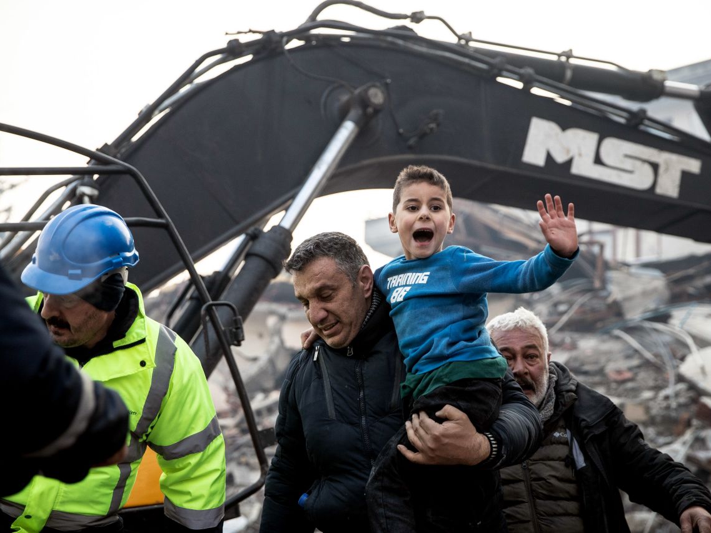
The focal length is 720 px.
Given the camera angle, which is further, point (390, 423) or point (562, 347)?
point (562, 347)

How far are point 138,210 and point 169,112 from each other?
21.2 inches

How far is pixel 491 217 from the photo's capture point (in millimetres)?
16027

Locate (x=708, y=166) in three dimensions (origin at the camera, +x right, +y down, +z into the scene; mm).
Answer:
(2403, -682, 4963)

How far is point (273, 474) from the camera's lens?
270cm

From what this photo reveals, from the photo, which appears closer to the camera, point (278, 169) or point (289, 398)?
point (289, 398)

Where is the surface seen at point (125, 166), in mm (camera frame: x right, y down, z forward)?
(-920, -400, 2856)

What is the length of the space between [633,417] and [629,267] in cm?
603

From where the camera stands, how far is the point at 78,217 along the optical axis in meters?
2.38

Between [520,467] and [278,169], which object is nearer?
[520,467]

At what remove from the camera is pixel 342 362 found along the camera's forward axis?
98.4 inches

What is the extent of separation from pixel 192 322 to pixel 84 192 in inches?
31.2

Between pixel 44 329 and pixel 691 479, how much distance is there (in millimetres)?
2632

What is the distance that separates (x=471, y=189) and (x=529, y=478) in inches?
86.2

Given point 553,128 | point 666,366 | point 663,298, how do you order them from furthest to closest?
point 663,298 > point 666,366 > point 553,128

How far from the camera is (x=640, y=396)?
9.79m

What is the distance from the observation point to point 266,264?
3.48m

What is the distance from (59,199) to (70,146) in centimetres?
67

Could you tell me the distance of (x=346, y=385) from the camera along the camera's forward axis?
2445 mm

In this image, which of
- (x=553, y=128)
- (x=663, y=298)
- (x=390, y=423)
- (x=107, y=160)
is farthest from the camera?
(x=663, y=298)

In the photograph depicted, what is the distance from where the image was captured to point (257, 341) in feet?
41.0

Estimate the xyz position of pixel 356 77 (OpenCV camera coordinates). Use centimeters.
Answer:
(1, -110, 420)

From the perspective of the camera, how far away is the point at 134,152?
3.58 m
